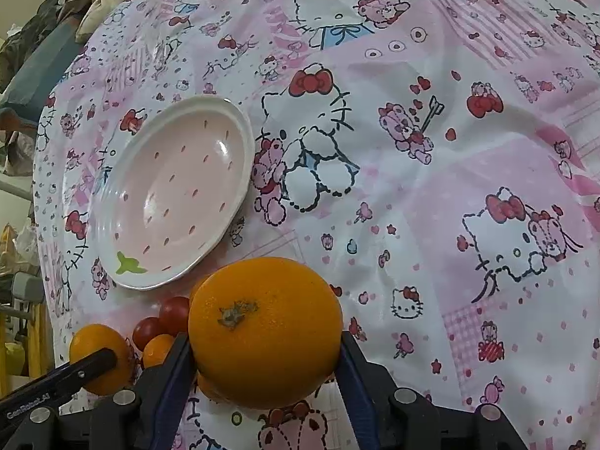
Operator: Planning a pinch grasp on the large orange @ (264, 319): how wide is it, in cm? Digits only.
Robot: 5.4
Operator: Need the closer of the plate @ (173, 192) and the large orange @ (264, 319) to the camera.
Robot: large orange
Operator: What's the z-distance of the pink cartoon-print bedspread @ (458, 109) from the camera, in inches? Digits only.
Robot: 6.2
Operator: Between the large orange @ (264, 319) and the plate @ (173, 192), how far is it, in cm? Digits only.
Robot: 22.7
